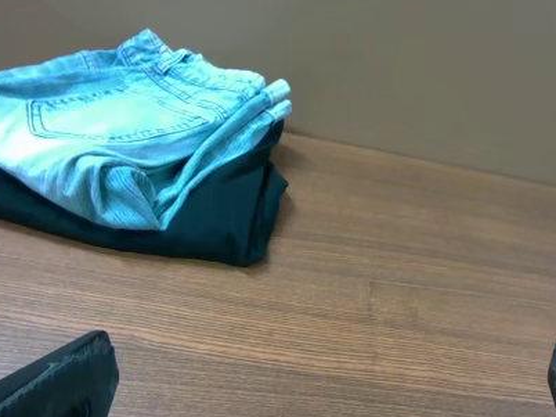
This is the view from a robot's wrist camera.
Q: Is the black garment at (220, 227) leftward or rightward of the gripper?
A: left
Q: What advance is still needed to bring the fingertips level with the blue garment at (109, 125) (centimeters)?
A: approximately 30.9 centimeters
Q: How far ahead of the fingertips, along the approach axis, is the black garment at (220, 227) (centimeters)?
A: approximately 23.6 centimeters
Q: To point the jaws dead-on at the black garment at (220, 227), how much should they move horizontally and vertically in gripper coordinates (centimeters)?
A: left 9.2 centimeters, then down 10.7 centimeters
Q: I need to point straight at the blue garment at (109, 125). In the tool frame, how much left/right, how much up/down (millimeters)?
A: left 200 millimeters, then down 46 millimeters
